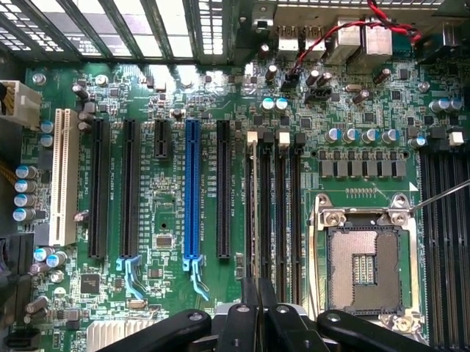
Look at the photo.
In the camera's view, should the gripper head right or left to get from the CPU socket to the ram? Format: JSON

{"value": "left"}

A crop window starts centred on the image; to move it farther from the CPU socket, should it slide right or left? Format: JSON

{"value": "left"}

